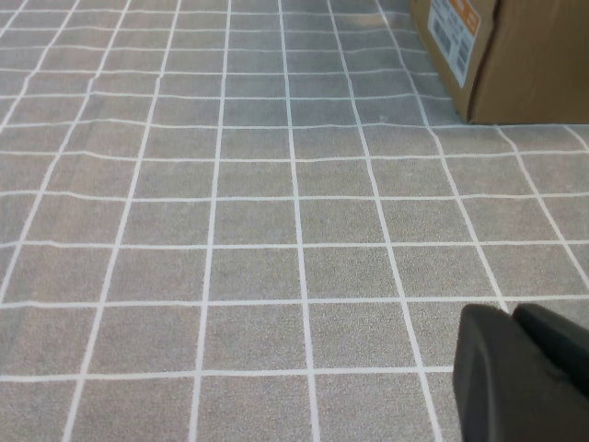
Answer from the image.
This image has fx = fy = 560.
Which one is closer to the lens, the surface at 502,402 or the surface at 502,114, in this image? Answer: The surface at 502,402.
camera to the surface at 213,152 distance pls Answer: 36.0 centimetres.
what's the real distance the surface at 213,152 to the surface at 502,402 Answer: 30.4 centimetres.
is the surface at 330,111 behind the surface at 421,228 depth-wise Answer: Yep.
Distance of the surface at 571,301 from camera < 18 centimetres? Answer: Nope.
How much distance separates the camera from the surface at 85,157? Answer: 35.2 centimetres.
